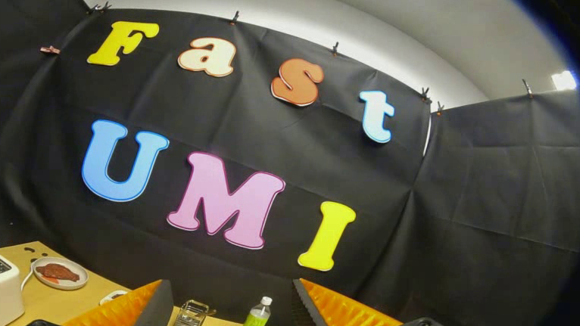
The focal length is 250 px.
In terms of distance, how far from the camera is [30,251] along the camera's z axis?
444 millimetres

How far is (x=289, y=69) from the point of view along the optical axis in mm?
950

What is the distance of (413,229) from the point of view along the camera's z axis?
90.3 cm

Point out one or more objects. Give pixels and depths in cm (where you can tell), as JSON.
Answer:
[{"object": "round plate", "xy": [60, 273], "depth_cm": 43.2}, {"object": "green bottle", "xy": [254, 321], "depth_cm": 55.7}, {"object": "small clear glass container", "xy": [191, 317]}]

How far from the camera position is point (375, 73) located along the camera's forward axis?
3.463 ft

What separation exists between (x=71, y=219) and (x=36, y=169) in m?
0.315

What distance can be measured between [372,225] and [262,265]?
1.501ft

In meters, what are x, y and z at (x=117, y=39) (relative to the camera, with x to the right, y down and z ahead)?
(-0.735, -0.694, 0.803)

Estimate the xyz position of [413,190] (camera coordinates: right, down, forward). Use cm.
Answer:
(54.6, 12.2, 98.3)

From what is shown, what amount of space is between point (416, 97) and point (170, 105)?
1.115m

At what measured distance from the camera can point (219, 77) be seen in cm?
87.4

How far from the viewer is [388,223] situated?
3.067ft

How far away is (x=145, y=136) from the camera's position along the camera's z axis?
0.762 meters

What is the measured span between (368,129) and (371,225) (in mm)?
428

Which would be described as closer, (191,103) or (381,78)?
(191,103)

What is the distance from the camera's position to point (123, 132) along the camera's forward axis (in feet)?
2.435

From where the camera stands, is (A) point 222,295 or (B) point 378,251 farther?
(B) point 378,251

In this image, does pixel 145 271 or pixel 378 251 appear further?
pixel 378 251
